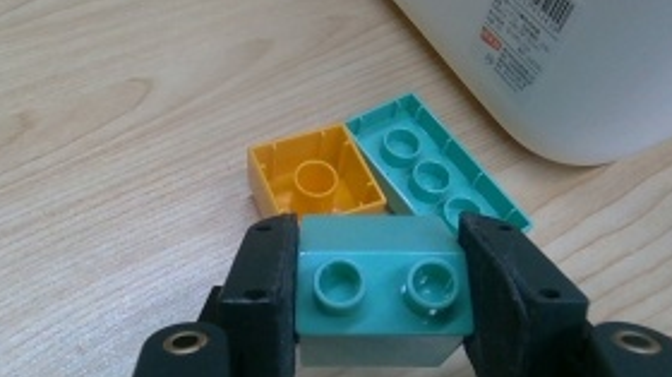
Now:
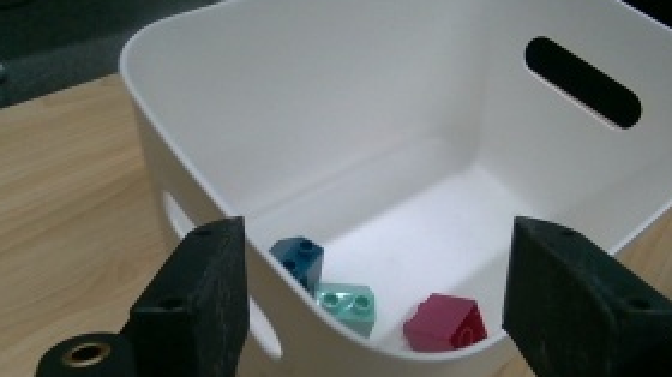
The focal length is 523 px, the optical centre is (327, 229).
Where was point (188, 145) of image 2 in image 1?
out of view
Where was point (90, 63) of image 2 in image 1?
out of view
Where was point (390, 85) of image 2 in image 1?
out of view
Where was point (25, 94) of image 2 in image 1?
out of view
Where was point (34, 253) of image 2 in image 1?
out of view
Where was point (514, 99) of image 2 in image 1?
out of view
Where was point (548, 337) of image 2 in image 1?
on the gripper
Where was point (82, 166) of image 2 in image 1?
out of view
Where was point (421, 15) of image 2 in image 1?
out of view
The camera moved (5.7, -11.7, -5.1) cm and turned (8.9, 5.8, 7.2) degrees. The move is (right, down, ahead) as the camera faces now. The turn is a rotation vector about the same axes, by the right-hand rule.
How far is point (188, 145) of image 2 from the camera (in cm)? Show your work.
In image 1: out of view, so can't triangulate
Estimated depth ≈ 26.1 cm
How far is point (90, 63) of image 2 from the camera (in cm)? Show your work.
In image 1: out of view, so can't triangulate
Estimated depth ≈ 143.2 cm
